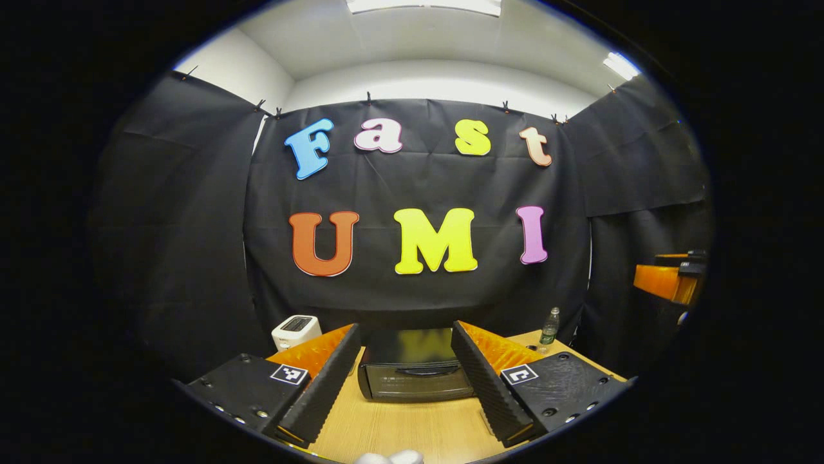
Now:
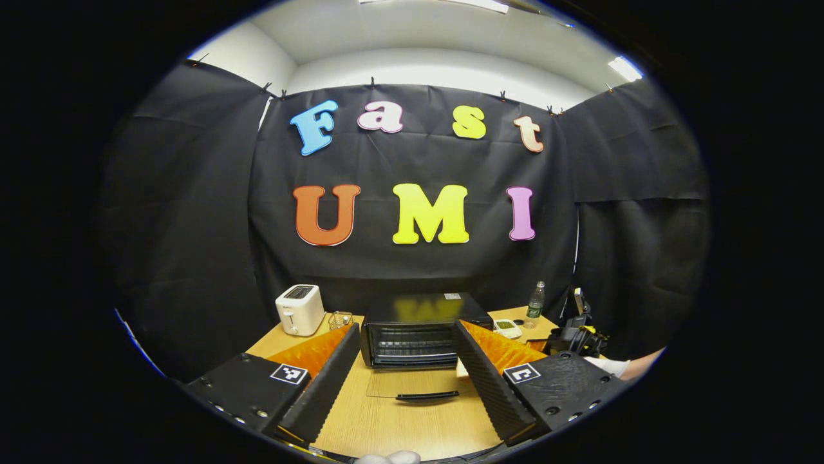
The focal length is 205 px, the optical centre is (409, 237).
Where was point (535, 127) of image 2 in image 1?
[542, 139]
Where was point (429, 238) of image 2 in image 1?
[434, 267]
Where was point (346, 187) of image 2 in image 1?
[344, 215]
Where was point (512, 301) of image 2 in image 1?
[523, 326]
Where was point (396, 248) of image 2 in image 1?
[399, 278]
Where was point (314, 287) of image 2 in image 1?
[313, 319]
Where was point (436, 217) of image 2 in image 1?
[441, 244]
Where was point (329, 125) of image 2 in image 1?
[325, 146]
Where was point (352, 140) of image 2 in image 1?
[349, 162]
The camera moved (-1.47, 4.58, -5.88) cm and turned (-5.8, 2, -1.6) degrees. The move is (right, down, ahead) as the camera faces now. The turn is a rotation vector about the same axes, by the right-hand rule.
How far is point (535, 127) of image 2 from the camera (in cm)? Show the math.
In image 1: (542, 139)
Lens distortion: too large to triangulate
Depth by eye ≈ 80.3 cm
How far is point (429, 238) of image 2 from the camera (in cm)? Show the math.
In image 1: (434, 267)
Lens distortion: small
With the camera's turn undone = (434, 267) rotated by (5.8, -2, 1.6) degrees = (426, 247)
Disparity in y = 247 − 238 = 9 px, too small to triangulate
Depth by eye ≈ 82.9 cm
